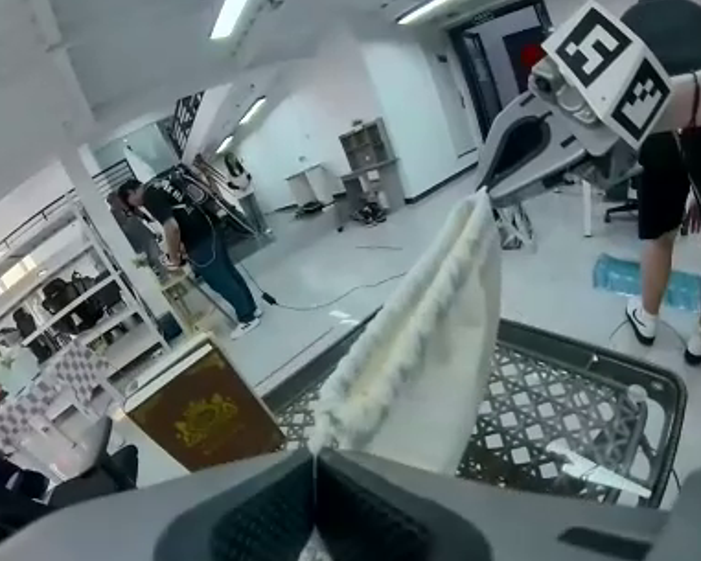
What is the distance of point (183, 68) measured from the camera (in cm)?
264.6

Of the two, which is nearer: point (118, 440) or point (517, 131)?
point (517, 131)

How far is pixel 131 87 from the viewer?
2.311 meters

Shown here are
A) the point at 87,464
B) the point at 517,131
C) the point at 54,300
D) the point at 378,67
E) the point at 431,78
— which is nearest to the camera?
the point at 517,131

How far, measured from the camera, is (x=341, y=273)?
9.344ft

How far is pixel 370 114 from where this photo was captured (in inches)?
149.76

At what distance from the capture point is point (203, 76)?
2.900 m

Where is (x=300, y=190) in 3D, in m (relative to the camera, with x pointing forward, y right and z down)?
(5.380, -0.954, -1.809)

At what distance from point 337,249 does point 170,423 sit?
3327 mm

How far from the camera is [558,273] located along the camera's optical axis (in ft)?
5.531

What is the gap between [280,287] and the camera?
10.059 ft

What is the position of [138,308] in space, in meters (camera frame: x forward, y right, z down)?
(2.431, -2.236, 0.248)

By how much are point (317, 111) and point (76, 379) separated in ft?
15.976

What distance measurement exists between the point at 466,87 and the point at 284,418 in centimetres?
632.3

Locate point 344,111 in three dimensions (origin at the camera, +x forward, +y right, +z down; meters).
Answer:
(4.034, -0.030, -2.627)

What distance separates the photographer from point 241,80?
11.196 feet

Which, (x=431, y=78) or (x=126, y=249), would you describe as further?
(x=431, y=78)

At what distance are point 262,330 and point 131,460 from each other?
1645 millimetres

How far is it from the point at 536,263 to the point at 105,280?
12.732 ft

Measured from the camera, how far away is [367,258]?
116.08 inches

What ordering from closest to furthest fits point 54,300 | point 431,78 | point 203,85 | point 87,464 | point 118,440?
point 87,464
point 118,440
point 54,300
point 203,85
point 431,78

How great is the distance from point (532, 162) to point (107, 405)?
3.400m
